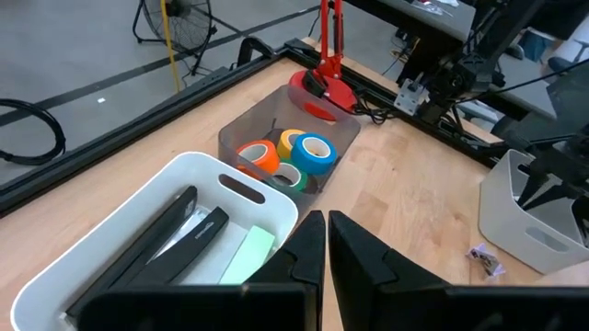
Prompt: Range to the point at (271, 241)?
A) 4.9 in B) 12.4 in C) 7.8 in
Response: B

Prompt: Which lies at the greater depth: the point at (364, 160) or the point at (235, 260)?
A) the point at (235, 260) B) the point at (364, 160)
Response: B

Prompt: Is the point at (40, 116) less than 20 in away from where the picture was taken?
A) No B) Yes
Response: A

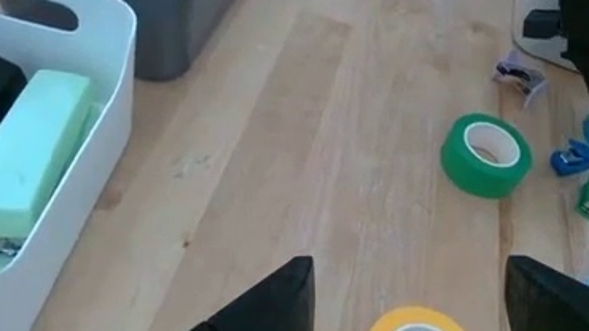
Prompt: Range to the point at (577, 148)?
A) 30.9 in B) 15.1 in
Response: B

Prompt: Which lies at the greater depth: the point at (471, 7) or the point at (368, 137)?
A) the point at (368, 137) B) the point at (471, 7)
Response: B

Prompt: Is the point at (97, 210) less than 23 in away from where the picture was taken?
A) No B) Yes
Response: B

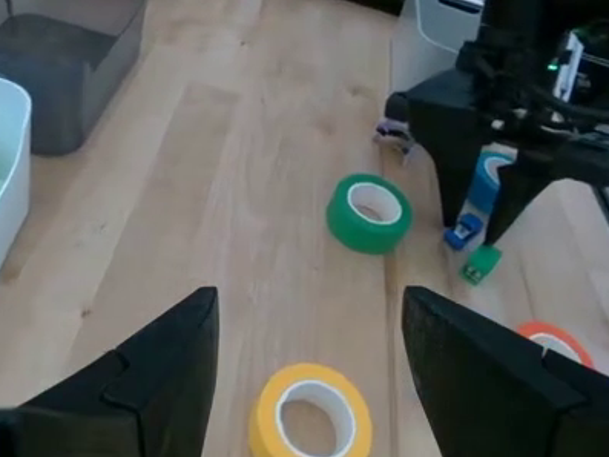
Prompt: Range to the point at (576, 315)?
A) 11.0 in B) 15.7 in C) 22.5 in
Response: B

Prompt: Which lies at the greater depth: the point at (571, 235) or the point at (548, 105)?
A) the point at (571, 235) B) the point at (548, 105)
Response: A

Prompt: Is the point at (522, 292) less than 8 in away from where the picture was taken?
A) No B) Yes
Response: A

